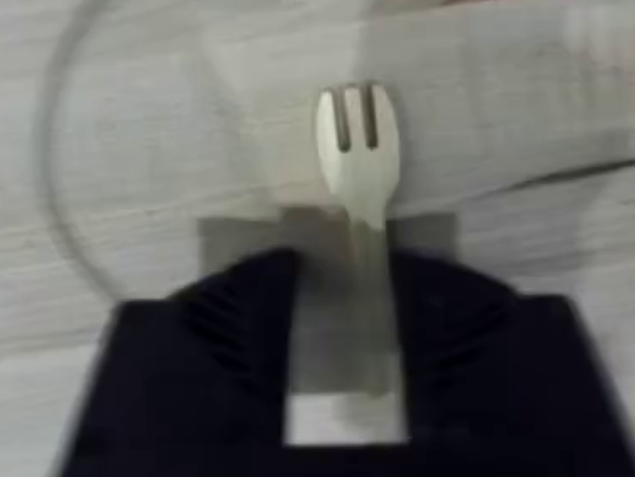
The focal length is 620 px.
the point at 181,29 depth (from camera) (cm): 17.8
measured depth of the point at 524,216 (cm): 19.8
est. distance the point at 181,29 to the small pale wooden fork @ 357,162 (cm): 6.5
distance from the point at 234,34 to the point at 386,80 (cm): 4.6
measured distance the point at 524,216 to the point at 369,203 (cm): 5.2
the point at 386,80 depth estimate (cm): 18.3
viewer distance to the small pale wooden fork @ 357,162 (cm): 18.7
